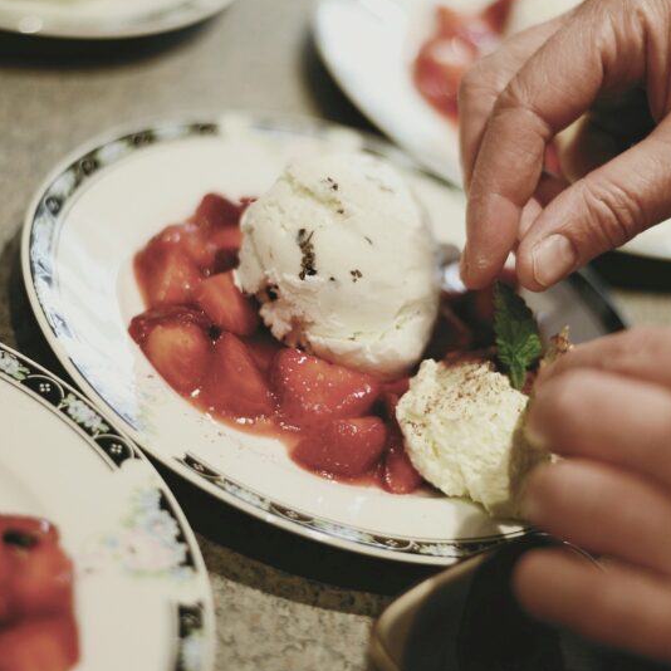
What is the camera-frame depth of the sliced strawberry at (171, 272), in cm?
53.8
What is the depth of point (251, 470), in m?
0.505
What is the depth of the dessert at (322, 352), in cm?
53.6
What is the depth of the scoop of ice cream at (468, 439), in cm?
50.1
